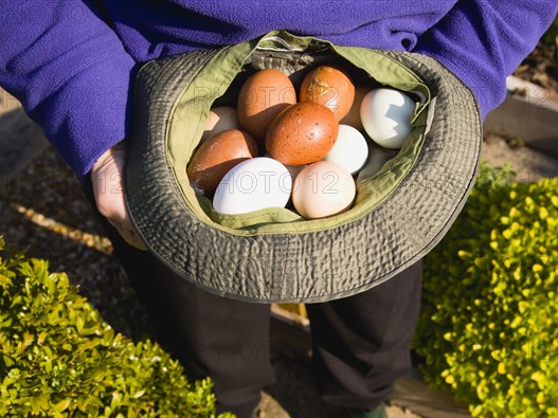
Give me the depth of the green bush hat seen at column 284, row 234. Answer: I'd estimate 720 mm.
Quick one: is the brown egg seen at column 302, row 134 under 94 mm wide? Answer: yes
how wide the green bush hat seen at column 284, row 234 is? Answer: It measures about 273 mm.
How wide is the egg seen at column 253, row 187 where the fingers would close on it? Answer: That'd be about 41 mm.
I need the length of the egg seen at column 253, row 187. Answer: It measures roughly 66 mm.
Out of the brown egg seen at column 302, row 134 and the wooden plank edging seen at column 554, row 127, which is closer in? Answer: The brown egg.
Between the green bush hat seen at column 284, row 234 and the wooden plank edging seen at column 554, row 127, what's the distance? Answer: About 791 mm, straight-line.
